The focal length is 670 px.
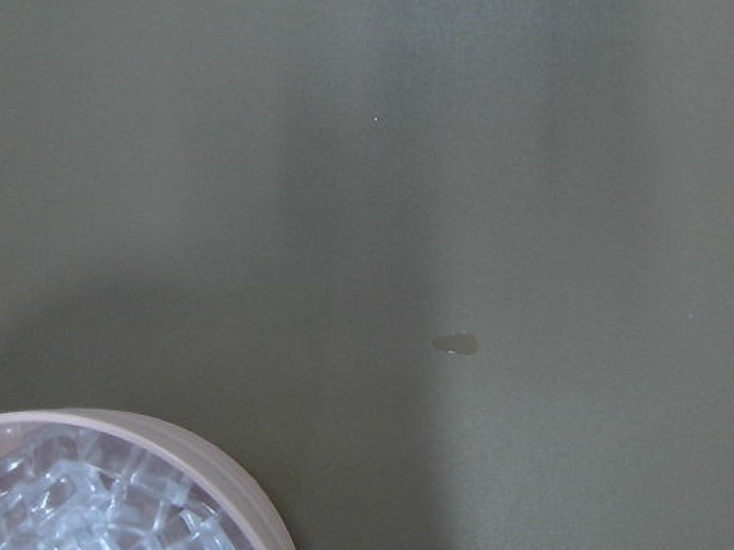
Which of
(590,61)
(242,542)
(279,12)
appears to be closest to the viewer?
(242,542)

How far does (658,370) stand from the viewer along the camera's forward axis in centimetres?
31.3

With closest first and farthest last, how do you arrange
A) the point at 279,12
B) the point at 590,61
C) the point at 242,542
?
the point at 242,542
the point at 590,61
the point at 279,12

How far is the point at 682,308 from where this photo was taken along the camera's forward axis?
1.018 feet

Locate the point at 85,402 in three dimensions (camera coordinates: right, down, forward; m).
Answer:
(-0.147, 0.067, 0.354)

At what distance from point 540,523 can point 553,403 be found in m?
0.059

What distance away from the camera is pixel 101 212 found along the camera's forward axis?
34.9 centimetres

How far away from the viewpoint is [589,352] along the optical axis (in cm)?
31.7

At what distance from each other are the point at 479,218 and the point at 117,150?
18.9cm

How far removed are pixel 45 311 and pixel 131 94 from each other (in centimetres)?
12.3

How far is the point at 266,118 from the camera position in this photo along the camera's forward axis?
0.335 metres

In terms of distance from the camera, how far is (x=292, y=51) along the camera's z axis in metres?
0.331

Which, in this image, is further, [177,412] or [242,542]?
[177,412]

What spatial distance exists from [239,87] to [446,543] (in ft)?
0.821

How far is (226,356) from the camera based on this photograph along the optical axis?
1.124 feet

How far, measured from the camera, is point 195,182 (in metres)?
0.341

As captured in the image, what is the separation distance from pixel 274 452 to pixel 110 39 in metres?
0.228

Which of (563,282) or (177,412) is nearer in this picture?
(563,282)

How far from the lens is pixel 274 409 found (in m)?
0.340

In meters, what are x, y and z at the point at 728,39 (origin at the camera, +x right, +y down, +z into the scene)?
(0.168, -0.109, 0.302)

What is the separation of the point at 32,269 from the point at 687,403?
1.104ft

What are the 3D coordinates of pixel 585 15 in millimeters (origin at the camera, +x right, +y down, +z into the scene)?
(103, -123, 311)

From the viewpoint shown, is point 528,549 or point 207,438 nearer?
point 528,549
